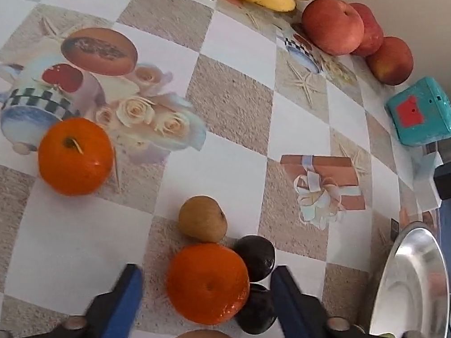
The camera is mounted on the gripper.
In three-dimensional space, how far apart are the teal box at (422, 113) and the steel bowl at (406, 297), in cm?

23.6 cm

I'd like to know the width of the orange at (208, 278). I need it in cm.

3.9 cm

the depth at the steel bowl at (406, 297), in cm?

24.3 cm

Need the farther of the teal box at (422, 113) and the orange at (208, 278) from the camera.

the teal box

